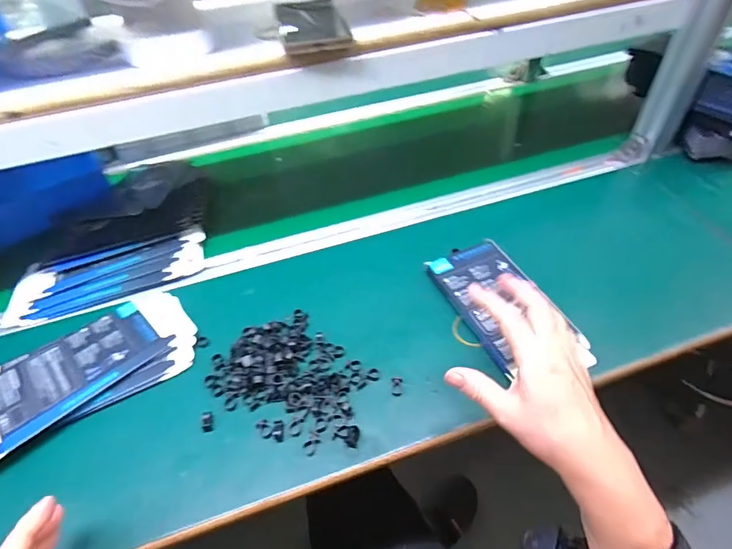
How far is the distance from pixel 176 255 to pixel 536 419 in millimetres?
477

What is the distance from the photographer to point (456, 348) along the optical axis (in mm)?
438

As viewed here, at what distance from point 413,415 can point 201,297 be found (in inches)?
11.83

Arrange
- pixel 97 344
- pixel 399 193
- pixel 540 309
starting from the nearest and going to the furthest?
pixel 540 309 < pixel 97 344 < pixel 399 193

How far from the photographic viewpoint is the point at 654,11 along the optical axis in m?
0.505

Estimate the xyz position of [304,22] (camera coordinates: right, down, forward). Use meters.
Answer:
(-0.081, -0.334, 0.557)

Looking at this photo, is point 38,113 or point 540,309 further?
point 38,113

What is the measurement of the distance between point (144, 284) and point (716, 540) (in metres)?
1.384

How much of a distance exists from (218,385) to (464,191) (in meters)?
0.435

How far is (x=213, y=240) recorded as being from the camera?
576 millimetres

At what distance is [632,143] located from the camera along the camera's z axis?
2.053 feet

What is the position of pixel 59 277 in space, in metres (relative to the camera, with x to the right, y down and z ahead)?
(-0.397, 0.004, 0.541)

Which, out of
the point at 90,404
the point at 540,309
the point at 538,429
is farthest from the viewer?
the point at 90,404

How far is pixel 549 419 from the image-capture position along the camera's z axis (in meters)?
0.281

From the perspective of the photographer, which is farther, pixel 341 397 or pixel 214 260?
pixel 214 260

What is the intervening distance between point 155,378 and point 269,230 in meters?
0.254

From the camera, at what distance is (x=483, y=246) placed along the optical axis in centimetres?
51.5

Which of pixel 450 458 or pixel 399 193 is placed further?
pixel 450 458

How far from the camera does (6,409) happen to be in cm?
41.1

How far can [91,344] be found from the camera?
46.2cm

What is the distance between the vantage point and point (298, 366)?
1.410ft

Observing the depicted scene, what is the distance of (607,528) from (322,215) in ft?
1.612

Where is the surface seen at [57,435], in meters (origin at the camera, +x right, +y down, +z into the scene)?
(-0.299, 0.157, 0.397)
